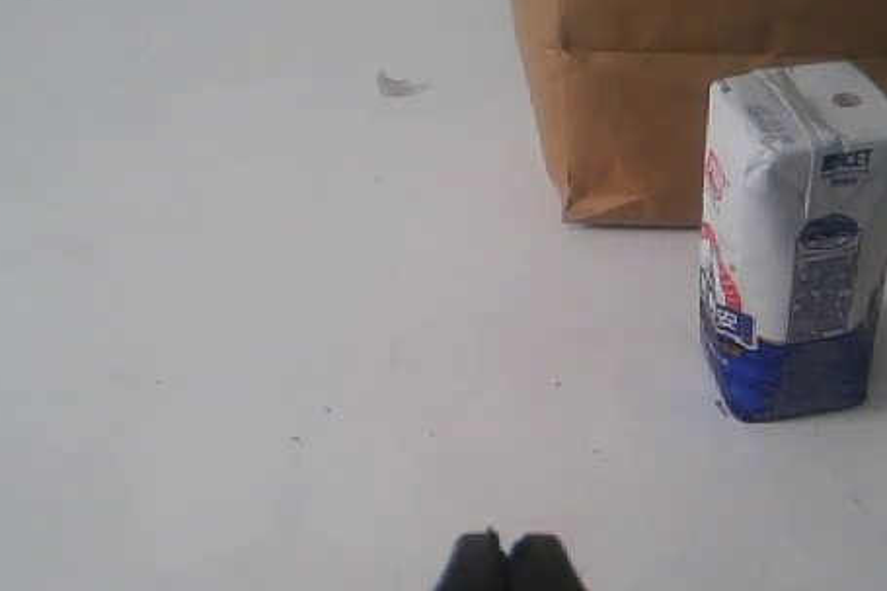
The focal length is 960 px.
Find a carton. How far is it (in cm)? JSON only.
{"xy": [792, 244], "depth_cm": 23.0}
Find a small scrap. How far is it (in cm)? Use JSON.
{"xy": [394, 86], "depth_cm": 47.6}
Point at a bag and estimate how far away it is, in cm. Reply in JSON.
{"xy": [813, 41], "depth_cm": 27.7}
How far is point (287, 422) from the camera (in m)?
0.296
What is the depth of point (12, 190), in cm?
43.0
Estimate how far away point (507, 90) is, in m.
0.461
